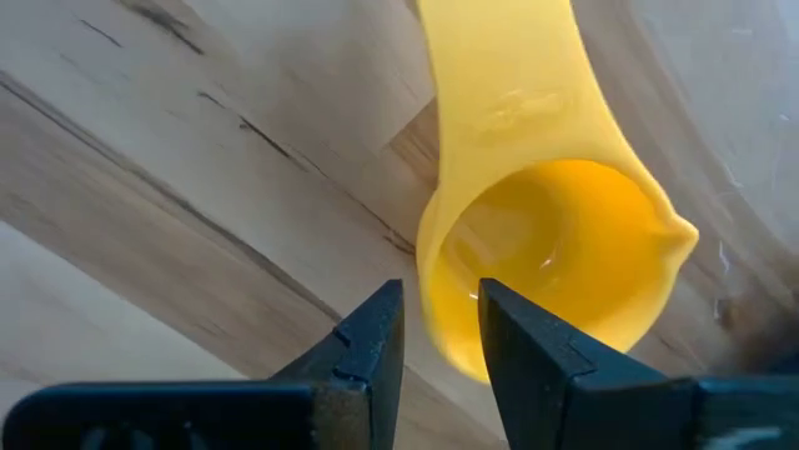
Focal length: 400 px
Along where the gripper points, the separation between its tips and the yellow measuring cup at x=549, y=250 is 39 millimeters.
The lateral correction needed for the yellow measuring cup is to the right.
